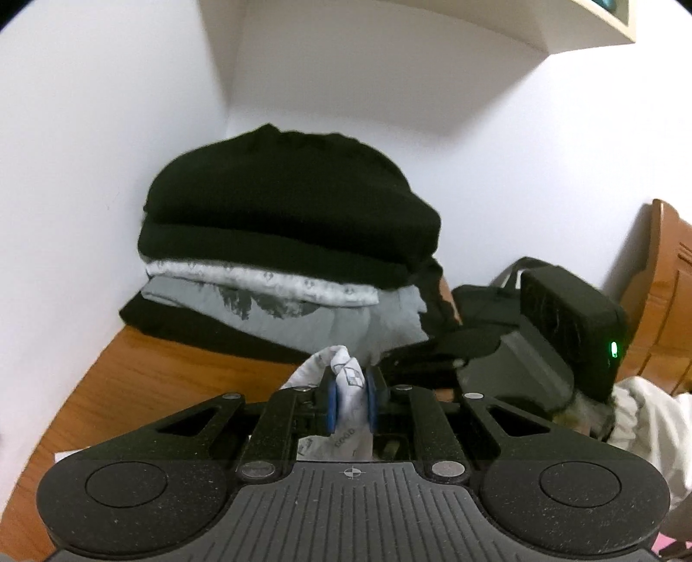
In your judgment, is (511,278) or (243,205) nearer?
(243,205)

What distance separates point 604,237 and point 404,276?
60.4 centimetres

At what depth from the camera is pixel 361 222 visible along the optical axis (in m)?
0.302

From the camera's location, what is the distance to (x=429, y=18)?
0.376 meters

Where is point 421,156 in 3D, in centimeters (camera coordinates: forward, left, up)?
(52.2, -11.5, 23.4)

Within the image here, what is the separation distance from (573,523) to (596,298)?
0.478 feet

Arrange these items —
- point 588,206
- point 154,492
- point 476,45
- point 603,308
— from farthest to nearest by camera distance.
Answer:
1. point 588,206
2. point 476,45
3. point 603,308
4. point 154,492

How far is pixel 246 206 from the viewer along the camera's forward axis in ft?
0.973

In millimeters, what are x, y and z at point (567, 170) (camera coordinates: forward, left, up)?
(517, -428, 242)

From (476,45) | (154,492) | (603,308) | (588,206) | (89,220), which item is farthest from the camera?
(588,206)

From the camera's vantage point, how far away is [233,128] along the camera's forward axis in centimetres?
48.4

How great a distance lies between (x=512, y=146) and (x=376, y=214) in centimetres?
38.9

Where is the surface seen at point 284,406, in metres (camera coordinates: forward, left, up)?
(0.090, 0.021, -0.035)

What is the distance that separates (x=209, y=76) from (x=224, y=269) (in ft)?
0.974

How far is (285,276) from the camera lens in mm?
344

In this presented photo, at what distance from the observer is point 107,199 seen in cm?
24.5

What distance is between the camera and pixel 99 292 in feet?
0.840

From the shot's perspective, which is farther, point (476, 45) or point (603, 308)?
point (476, 45)

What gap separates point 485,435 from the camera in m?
0.071

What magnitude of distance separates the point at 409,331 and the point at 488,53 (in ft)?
1.598

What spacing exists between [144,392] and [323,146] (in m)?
0.363

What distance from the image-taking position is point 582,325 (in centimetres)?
13.2

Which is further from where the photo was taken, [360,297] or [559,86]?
[559,86]
